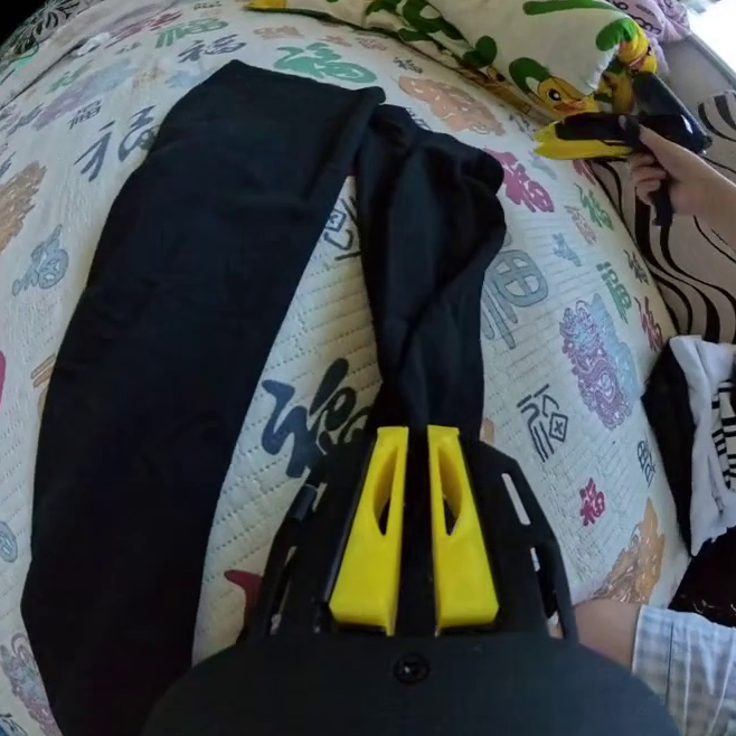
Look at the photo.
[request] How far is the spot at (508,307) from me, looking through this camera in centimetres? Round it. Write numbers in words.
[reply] Twenty-nine centimetres.
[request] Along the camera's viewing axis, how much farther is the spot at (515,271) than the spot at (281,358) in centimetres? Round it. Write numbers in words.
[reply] Ten centimetres.
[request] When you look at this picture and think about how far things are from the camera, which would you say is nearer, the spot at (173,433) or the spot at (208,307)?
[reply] The spot at (173,433).
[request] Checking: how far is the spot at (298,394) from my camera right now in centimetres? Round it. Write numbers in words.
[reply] Twenty centimetres.
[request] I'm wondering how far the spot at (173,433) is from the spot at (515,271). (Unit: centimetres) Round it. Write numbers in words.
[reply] Thirty-four centimetres.
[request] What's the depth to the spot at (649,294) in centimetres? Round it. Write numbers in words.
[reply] Forty-six centimetres.
